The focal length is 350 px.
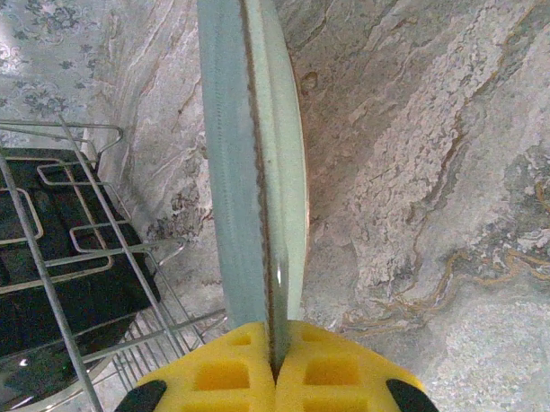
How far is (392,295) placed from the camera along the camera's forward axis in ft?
0.61

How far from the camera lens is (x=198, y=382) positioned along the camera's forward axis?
0.07 m

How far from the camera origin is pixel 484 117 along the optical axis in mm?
143

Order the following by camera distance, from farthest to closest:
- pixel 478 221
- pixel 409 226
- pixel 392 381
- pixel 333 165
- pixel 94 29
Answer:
pixel 94 29, pixel 333 165, pixel 409 226, pixel 478 221, pixel 392 381

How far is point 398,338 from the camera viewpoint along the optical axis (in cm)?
18.7

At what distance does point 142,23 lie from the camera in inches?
12.27

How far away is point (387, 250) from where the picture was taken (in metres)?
0.18

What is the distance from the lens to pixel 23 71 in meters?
0.40

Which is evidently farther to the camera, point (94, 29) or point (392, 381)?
point (94, 29)

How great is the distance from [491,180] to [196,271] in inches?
9.73

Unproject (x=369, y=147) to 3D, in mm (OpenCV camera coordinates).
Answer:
(48, -30, 180)

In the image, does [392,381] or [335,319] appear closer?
[392,381]

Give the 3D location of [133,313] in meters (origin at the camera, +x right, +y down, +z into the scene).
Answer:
(-0.118, 0.090, 0.289)

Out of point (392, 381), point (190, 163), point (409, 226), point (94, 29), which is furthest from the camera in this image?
point (94, 29)

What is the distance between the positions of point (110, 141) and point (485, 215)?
1.265 ft

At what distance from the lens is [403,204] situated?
17.2 centimetres

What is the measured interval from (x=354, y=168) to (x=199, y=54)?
6.09 inches

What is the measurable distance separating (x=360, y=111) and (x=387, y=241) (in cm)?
6.8

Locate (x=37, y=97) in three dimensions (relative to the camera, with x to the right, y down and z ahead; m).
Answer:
(-0.293, -0.134, 0.427)

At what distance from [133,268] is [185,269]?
0.05 metres

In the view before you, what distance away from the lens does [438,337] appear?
0.563 ft

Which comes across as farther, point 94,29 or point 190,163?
point 94,29

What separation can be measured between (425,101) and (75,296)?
0.880 ft
